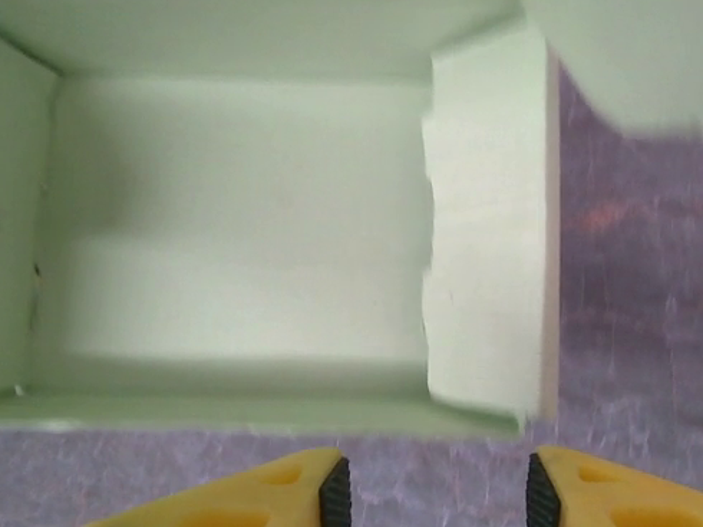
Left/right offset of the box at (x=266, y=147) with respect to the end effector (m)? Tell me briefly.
Maybe 0.052 meters left.
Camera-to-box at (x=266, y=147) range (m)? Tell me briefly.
0.171 meters from the camera.
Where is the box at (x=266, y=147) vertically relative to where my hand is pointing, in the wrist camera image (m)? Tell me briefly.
Should be 0.029 meters up.
